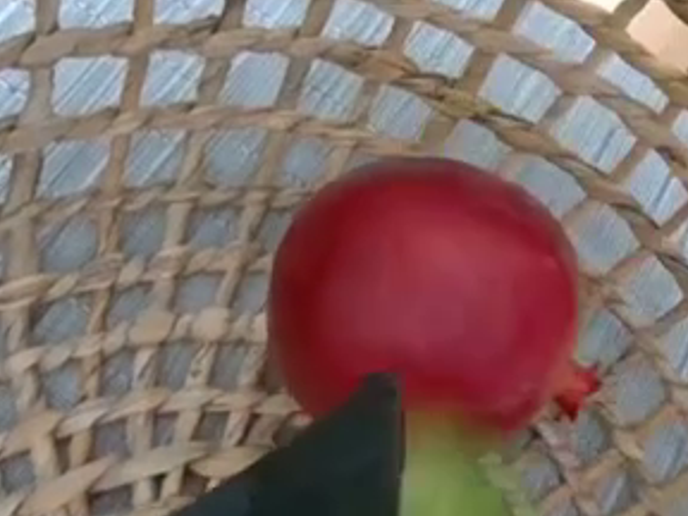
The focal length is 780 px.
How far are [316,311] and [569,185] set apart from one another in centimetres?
10.3

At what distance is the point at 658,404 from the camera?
0.242 m

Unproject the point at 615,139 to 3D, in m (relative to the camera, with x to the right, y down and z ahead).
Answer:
(0.084, -0.037, 0.229)

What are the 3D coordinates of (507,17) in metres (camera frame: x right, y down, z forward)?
(0.047, -0.069, 0.216)

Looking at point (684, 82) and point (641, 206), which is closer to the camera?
point (684, 82)

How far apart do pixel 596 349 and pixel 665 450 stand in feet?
0.132

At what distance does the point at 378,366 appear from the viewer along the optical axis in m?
0.181

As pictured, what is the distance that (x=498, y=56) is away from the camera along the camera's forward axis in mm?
228

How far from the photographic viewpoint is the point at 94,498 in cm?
23.2

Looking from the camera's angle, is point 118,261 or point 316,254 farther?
point 118,261

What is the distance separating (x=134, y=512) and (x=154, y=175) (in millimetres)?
97

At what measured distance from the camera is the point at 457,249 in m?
0.182

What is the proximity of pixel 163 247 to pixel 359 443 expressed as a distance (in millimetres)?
173

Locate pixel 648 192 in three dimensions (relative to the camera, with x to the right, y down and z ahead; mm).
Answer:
(96, -21, 231)

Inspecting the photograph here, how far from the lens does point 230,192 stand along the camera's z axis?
0.819 feet

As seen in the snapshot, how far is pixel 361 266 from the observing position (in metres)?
0.183

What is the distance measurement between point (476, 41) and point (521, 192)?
0.166 ft

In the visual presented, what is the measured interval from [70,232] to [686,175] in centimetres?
18.3

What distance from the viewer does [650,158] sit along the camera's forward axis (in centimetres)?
22.5

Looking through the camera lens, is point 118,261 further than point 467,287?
Yes

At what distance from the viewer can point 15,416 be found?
23.4cm
